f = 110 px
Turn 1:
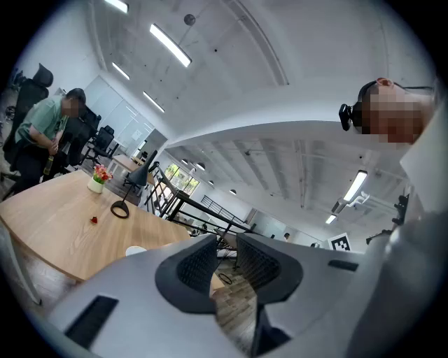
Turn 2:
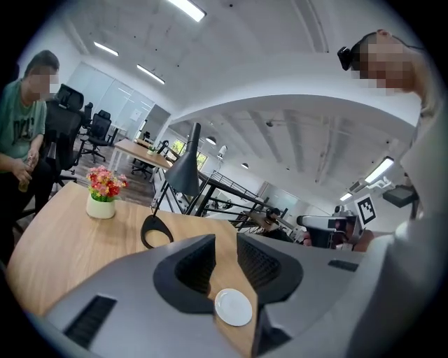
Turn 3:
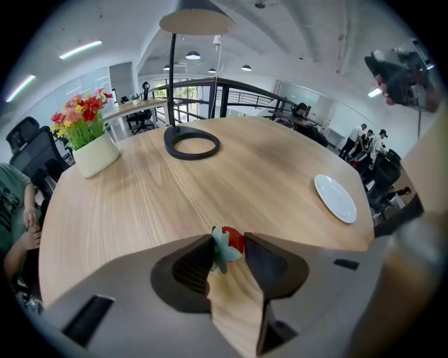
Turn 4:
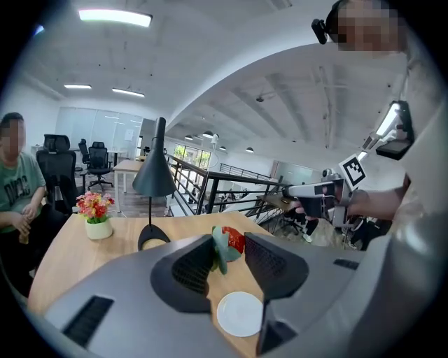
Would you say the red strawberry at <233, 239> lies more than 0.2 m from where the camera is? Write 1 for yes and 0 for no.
0
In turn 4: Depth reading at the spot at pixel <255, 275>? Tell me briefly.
I'd estimate 0.08 m.
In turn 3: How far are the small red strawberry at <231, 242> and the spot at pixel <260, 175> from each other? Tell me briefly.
Straight line: 0.16 m.
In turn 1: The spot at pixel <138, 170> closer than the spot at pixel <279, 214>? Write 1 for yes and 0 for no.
1
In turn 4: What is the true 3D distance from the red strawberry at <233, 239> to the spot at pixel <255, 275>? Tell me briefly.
About 0.04 m, straight-line.
